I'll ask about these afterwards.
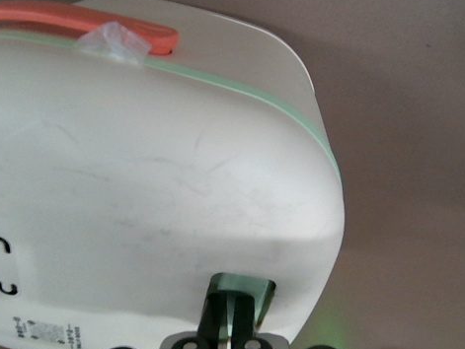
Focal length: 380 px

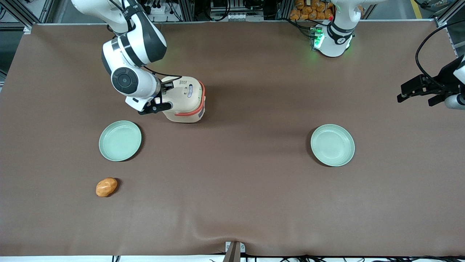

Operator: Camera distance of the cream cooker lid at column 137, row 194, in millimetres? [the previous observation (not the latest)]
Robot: approximately 130 mm
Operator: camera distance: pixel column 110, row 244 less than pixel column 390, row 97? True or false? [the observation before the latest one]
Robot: true
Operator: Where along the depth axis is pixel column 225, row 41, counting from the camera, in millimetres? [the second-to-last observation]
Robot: approximately 191 mm
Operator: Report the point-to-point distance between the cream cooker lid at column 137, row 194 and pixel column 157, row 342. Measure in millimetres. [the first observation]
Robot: approximately 82 mm
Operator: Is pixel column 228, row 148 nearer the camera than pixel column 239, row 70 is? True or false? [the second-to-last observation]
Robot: true
